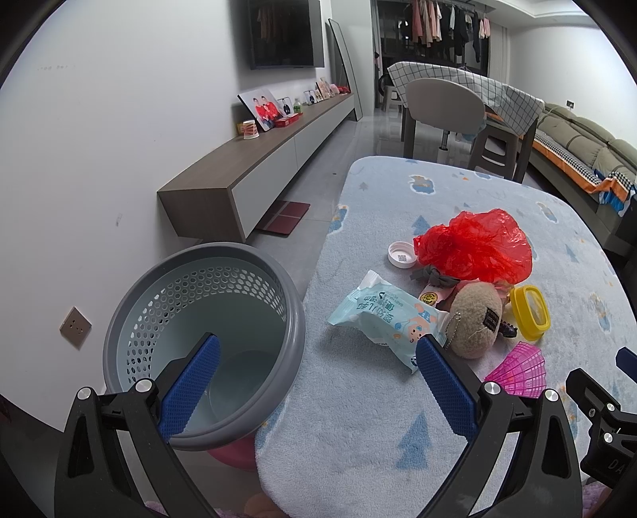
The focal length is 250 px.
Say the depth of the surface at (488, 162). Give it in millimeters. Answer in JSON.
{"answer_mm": 1199}
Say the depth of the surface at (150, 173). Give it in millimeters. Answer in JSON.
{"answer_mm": 625}
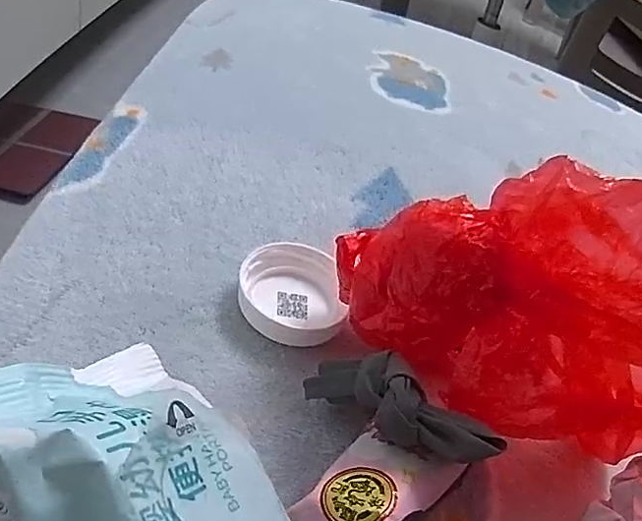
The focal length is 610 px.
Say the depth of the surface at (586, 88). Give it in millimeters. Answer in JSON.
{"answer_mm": 509}
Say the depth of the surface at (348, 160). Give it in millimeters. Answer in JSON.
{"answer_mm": 294}
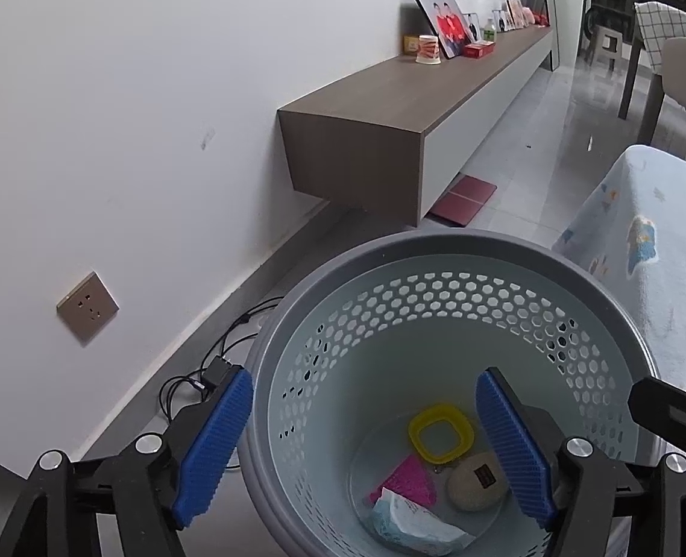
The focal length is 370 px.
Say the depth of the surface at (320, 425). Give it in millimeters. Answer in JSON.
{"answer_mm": 296}
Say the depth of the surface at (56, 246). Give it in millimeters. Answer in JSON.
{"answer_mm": 414}
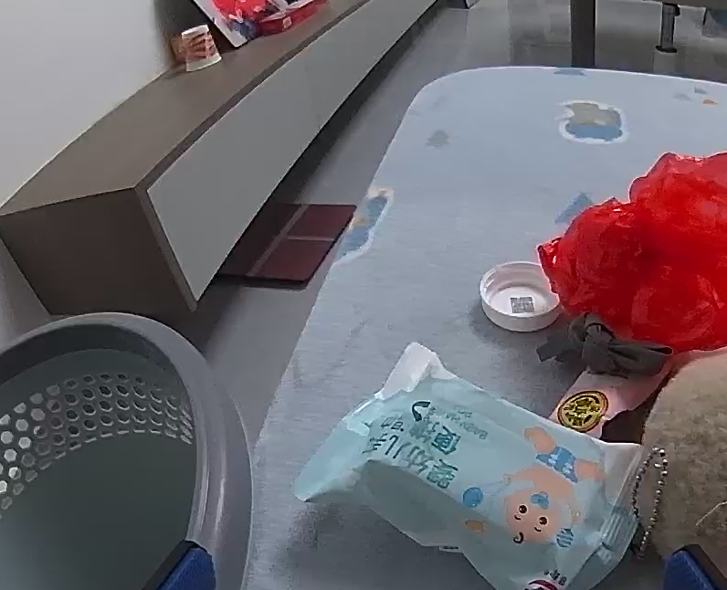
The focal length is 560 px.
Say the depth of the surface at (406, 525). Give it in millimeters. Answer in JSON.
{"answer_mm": 165}
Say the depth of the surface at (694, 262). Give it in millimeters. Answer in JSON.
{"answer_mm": 182}
